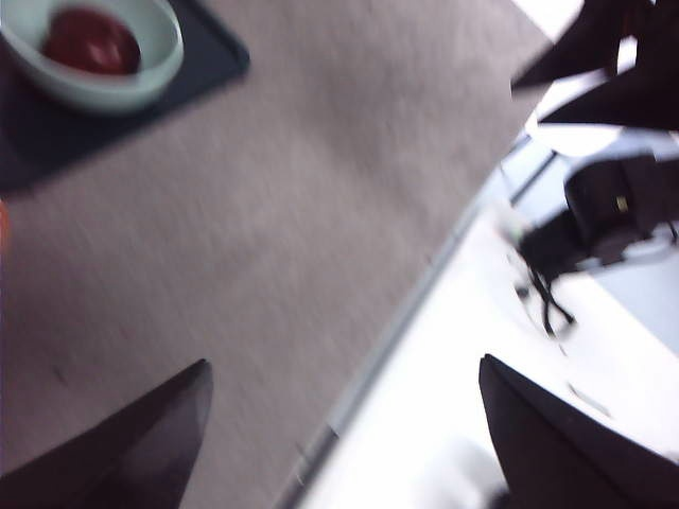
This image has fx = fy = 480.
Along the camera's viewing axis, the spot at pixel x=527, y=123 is 69 cm out.
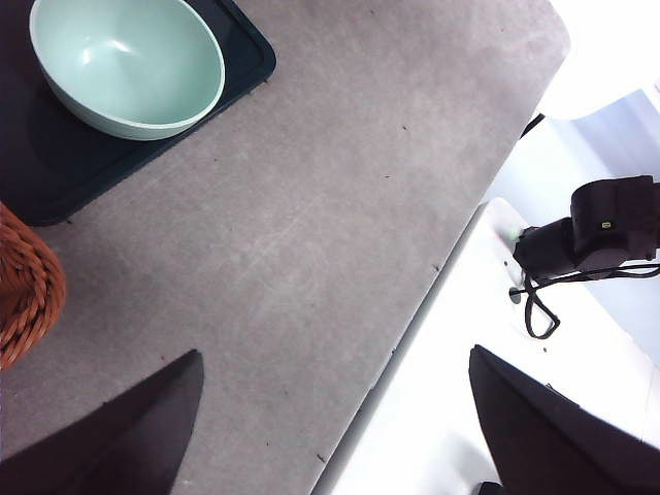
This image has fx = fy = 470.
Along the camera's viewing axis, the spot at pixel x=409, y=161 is 51 cm out.
